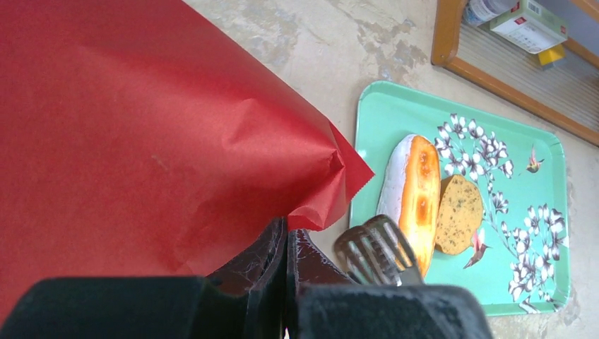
> does the camera sit more than 20 centimetres from the long loaf at (418, 191)
Yes
> From the camera's viewpoint, is the toast slice at (458, 215) closer in than the spot at (532, 68)?
Yes
> Depth reading at the spot at (343, 106)? Measure in centimeters.
39.7 centimetres
> Along the viewing direction, how far away is the green floral tray at (395, 113)? Measure in centimeters.
42.7 centimetres
